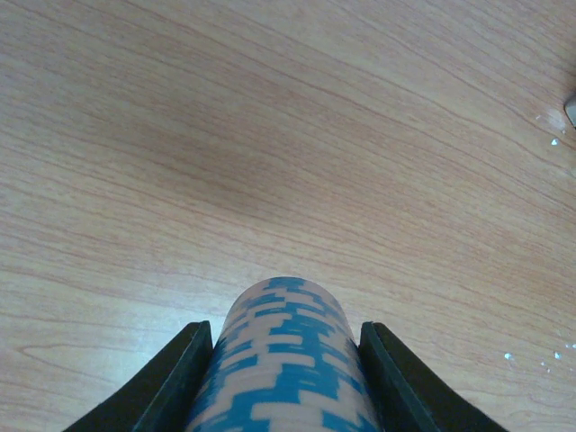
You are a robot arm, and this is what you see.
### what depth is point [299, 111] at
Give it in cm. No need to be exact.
about 18 cm

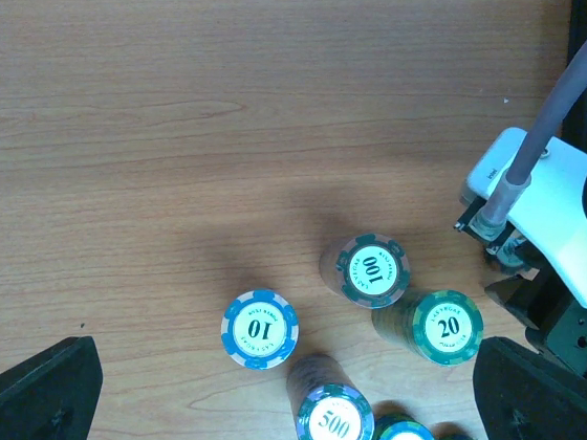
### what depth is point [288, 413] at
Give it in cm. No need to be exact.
about 27 cm

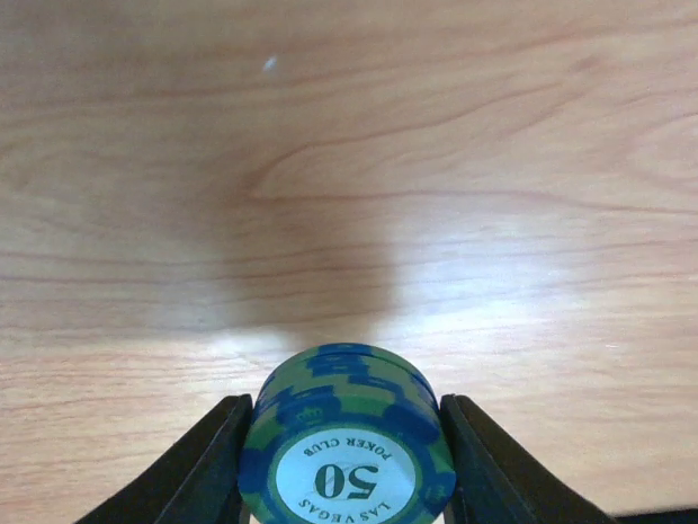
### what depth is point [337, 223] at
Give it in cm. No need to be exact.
about 11 cm

